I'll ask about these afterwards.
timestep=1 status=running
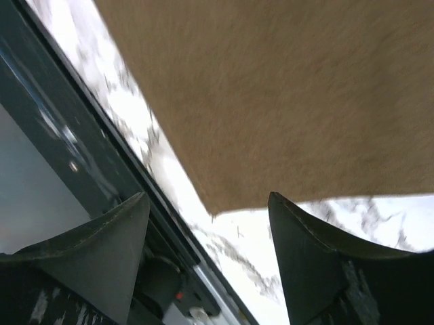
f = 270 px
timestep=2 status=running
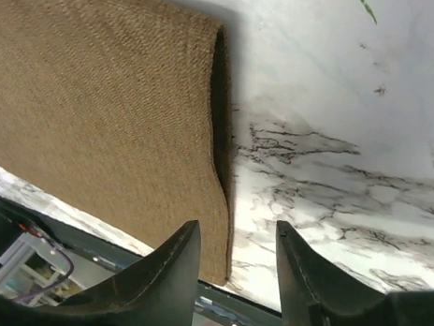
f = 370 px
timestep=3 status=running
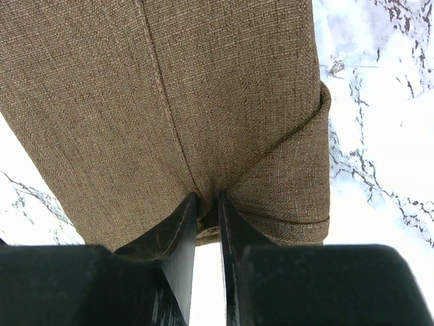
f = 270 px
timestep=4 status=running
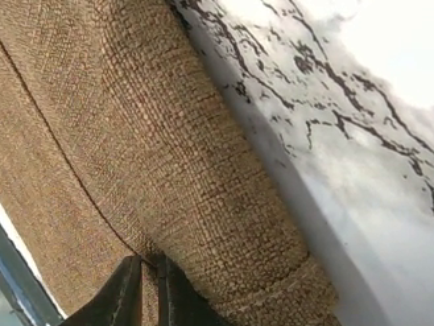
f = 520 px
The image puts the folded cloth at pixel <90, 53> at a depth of 10.5cm.
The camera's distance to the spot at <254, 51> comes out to 9.4cm.
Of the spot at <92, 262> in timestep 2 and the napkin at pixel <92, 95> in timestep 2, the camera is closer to the napkin at pixel <92, 95> in timestep 2.
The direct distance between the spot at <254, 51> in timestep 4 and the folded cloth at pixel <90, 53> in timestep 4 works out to 3.4cm.
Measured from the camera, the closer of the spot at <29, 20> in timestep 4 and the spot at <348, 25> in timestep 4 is the spot at <348, 25> in timestep 4.
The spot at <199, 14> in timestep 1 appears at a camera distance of 20.5cm.
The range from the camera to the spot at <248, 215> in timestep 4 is 9.9cm.
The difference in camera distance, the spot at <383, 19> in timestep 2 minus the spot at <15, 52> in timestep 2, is -10.0cm.
